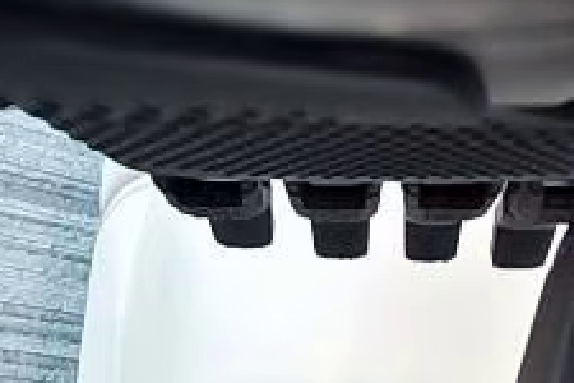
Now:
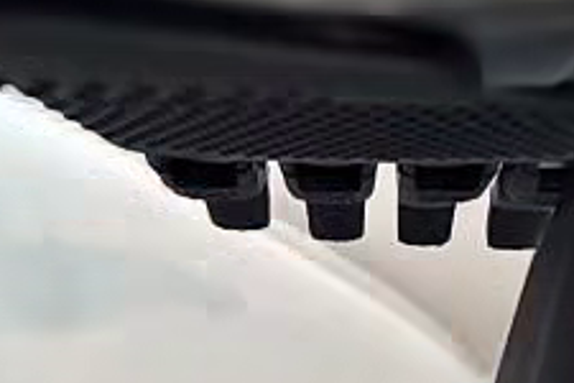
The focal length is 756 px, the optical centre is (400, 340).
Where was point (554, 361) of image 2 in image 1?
on the gripper
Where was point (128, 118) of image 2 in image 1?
on the gripper
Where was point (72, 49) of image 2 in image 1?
on the gripper
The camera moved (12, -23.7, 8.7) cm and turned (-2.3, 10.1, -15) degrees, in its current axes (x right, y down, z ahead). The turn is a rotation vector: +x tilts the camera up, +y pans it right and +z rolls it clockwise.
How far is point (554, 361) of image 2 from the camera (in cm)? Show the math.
In image 1: it moves with the camera, so can't triangulate
Depth by eye ≈ 6.0 cm
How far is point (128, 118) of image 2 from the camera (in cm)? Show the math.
In image 1: it moves with the camera, so can't triangulate
Depth by eye ≈ 7.1 cm
